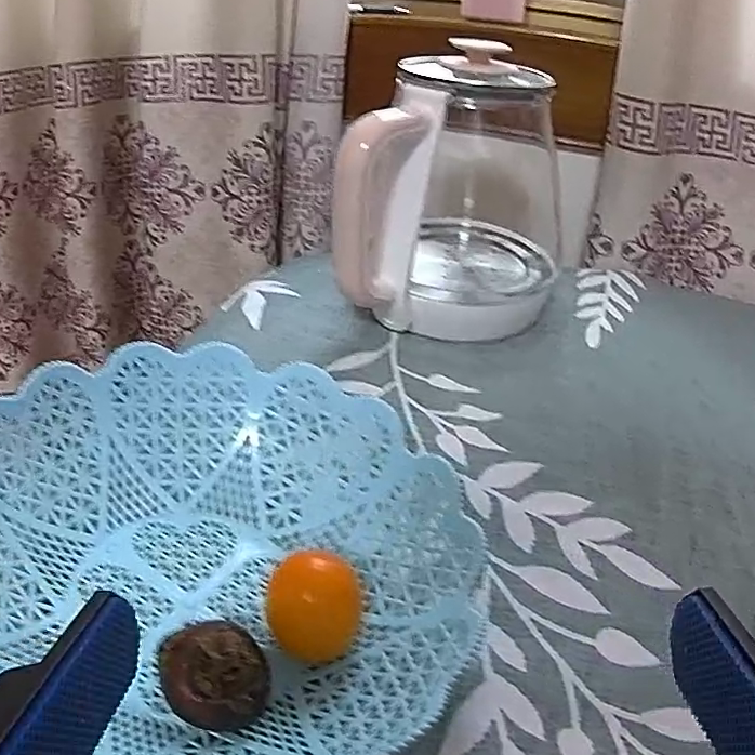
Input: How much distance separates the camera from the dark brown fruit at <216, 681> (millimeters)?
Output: 209
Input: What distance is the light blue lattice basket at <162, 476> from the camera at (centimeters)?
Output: 29.5
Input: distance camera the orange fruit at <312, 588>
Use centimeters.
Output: 23.0
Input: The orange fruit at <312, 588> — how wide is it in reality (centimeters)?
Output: 3.5
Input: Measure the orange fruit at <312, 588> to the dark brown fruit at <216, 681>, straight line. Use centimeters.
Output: 4.8
